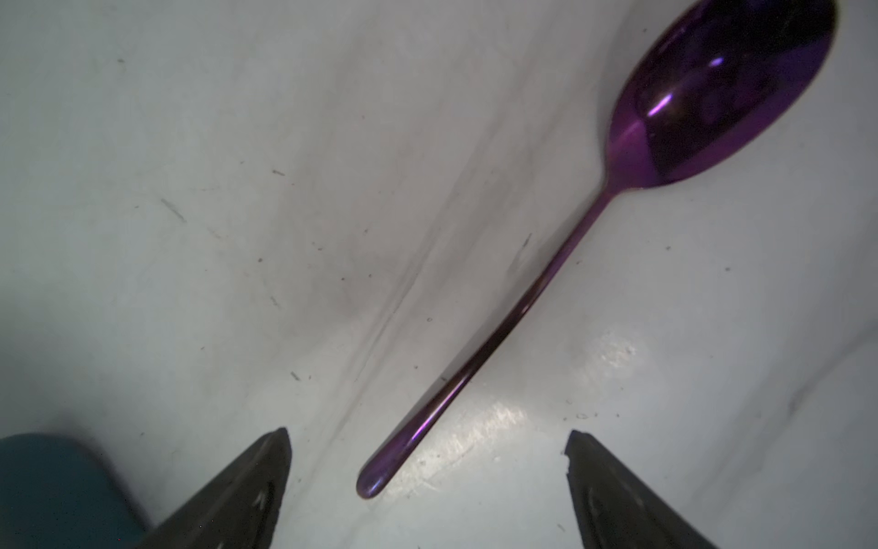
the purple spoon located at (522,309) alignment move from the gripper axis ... 3.6 cm to the right and 2.5 cm up
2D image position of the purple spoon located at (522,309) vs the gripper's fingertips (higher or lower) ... higher
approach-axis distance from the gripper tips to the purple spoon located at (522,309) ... 3.6 cm
